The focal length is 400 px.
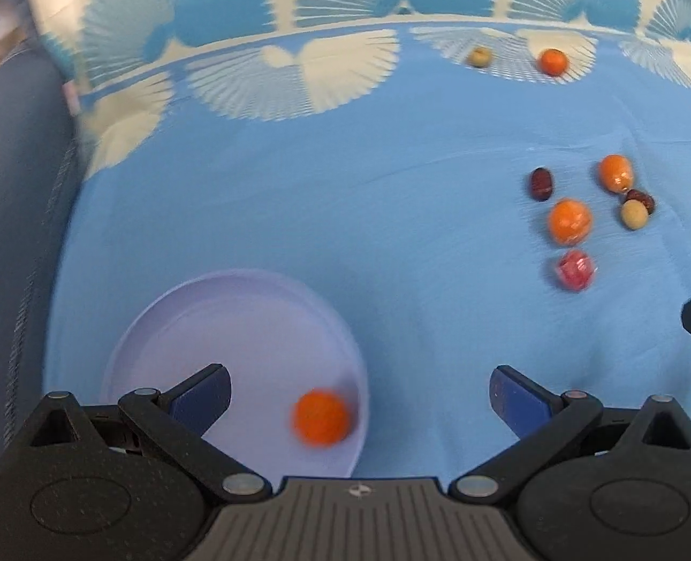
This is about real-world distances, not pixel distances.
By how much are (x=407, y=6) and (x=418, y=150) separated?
24.8 centimetres

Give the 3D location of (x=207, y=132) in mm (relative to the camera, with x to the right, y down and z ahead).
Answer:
(-159, -168, 415)

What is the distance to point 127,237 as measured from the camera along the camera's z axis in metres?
0.36

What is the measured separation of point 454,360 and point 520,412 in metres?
0.16

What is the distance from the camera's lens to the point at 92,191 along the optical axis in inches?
15.66

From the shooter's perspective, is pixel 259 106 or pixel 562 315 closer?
pixel 562 315

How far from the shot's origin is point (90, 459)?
0.06 m

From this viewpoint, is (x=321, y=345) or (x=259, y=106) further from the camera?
(x=259, y=106)

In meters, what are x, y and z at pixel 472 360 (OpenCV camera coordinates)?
(0.090, 0.057, 0.270)

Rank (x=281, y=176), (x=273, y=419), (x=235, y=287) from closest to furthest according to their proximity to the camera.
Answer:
(x=273, y=419)
(x=235, y=287)
(x=281, y=176)

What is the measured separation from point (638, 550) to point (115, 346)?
36.0cm

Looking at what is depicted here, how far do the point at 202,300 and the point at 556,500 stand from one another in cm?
28.8

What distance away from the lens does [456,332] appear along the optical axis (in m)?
0.28

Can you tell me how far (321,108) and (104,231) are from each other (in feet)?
0.89

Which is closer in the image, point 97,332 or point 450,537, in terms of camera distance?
point 450,537

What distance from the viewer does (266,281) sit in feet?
0.95

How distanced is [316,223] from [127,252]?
0.626ft

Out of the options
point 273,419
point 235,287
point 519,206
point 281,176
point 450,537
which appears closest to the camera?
point 450,537

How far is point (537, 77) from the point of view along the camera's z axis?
401 millimetres

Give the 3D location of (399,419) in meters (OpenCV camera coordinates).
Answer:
(0.036, 0.094, 0.256)

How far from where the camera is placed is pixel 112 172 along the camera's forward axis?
41.0cm

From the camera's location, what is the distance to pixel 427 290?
299 millimetres

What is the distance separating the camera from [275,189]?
363 mm
